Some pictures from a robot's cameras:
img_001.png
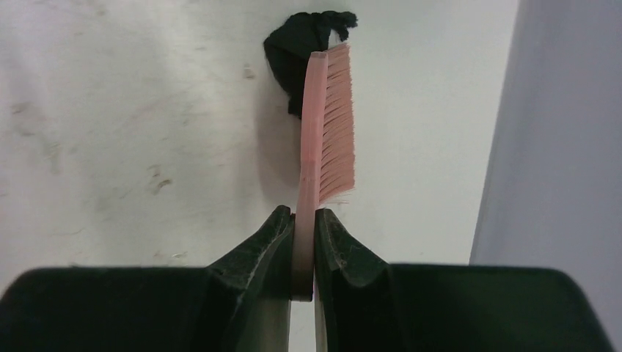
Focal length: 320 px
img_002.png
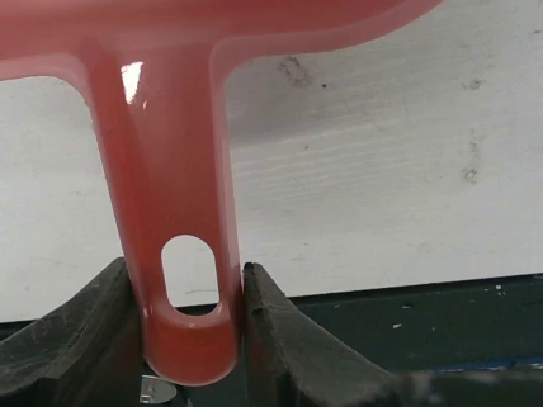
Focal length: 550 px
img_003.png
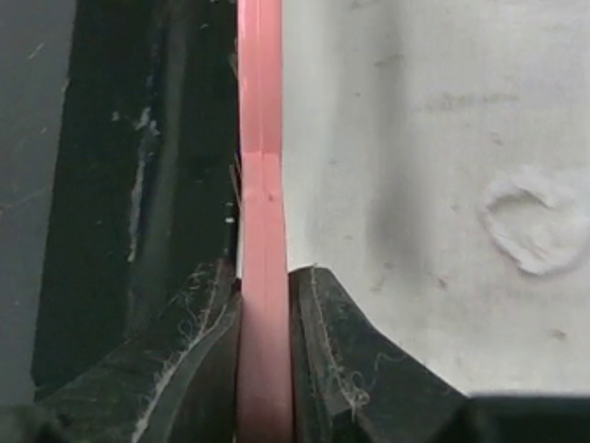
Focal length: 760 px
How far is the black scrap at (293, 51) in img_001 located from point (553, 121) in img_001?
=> 288 mm
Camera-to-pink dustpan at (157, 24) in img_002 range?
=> 113 mm
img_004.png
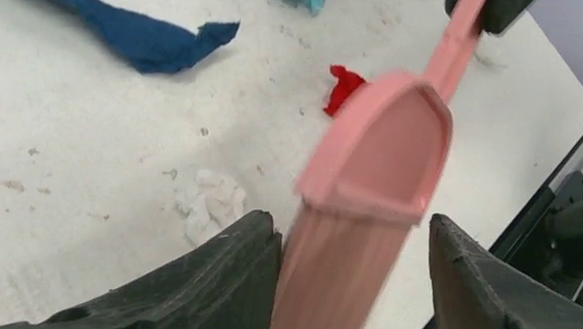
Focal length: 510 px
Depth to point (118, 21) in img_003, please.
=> 457 mm
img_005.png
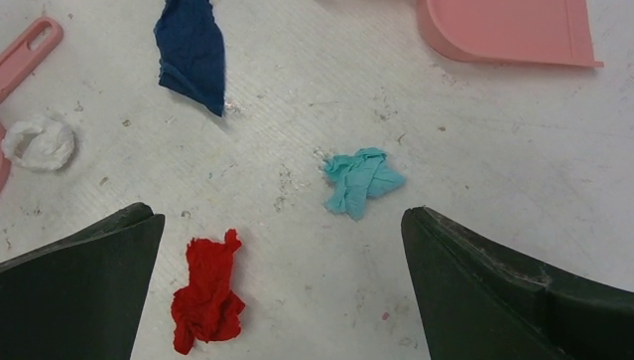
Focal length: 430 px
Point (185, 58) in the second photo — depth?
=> 111 mm
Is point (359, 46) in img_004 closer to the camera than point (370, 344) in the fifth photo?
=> no
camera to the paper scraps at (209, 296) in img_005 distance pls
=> 276 mm
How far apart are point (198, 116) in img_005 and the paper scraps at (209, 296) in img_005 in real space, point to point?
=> 123 mm
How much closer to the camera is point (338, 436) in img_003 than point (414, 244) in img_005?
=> 77 mm
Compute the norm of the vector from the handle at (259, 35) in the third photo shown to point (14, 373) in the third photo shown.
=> 347 mm
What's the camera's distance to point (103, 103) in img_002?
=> 111 mm
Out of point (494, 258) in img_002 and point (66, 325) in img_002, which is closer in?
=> point (66, 325) in img_002
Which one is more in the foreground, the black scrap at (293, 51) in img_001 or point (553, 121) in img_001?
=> the black scrap at (293, 51) in img_001
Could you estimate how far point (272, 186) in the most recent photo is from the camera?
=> 294 mm
